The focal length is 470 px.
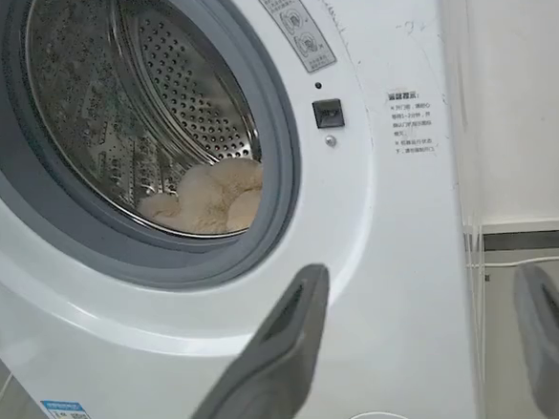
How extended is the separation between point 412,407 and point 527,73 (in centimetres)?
60.4

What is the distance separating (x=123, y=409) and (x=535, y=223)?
77.6 cm

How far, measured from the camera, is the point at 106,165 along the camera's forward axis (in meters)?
0.660

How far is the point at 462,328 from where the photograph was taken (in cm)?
40.7

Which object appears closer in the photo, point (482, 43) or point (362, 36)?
point (362, 36)

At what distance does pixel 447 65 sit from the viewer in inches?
12.58

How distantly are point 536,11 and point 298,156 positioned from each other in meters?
0.565

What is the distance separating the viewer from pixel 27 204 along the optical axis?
0.555 meters

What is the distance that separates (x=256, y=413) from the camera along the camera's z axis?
72 millimetres

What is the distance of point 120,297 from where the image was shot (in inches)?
22.81

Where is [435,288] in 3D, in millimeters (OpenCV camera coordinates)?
(135, 70, 397)

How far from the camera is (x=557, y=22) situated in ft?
2.305

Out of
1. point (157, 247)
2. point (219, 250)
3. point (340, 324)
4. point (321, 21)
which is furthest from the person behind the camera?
point (157, 247)

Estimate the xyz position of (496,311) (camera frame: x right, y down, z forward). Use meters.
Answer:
(0.382, 0.182, 0.771)

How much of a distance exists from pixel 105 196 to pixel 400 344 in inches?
15.82

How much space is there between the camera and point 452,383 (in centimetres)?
44.5

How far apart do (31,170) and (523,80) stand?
0.723 metres

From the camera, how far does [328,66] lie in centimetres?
36.4

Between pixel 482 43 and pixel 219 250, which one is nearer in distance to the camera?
pixel 219 250

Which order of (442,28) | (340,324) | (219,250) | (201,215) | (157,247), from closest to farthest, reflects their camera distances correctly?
(442,28) → (340,324) → (219,250) → (157,247) → (201,215)

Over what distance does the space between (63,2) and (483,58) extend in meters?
0.601

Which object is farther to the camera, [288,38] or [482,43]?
[482,43]

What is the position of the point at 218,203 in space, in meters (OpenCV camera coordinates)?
(-0.077, -0.007, 0.658)
